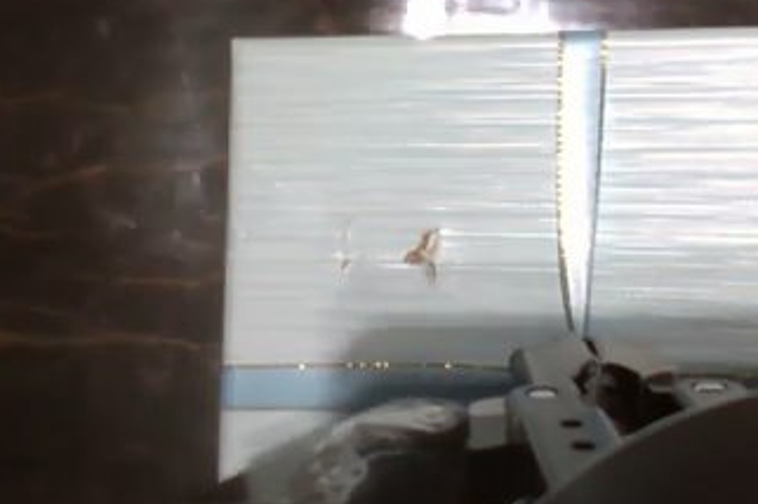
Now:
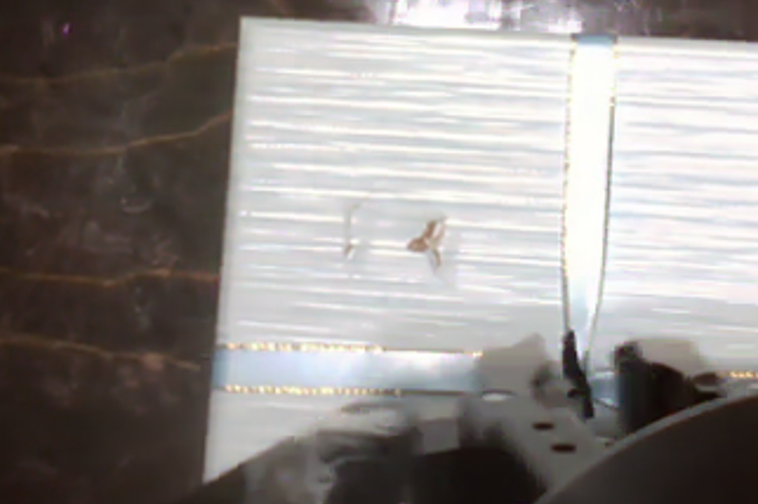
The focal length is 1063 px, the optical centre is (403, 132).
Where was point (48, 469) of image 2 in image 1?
[146, 448]
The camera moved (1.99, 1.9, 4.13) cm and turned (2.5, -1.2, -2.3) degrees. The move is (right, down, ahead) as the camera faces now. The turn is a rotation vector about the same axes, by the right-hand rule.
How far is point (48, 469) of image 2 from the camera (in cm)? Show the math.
Match in image 1: (146, 448)
Lens distortion: small
Corrected for the turn = (146, 448) rotated by (-2.5, 1.2, 2.3) degrees = (153, 487)
Shift in x = 153 − 48 = 105 px
Pixels from centre = 153 − 403 = -250 px
Depth = (focal length × move right − pixels from centre × move ahead) ÷ shift = (1063 × 1.99 − (-250) × 4.13) ÷ 105 = (2115.37 − (-1032.5)) ÷ 105 = 3147.87 ÷ 105 = 30.0 cm
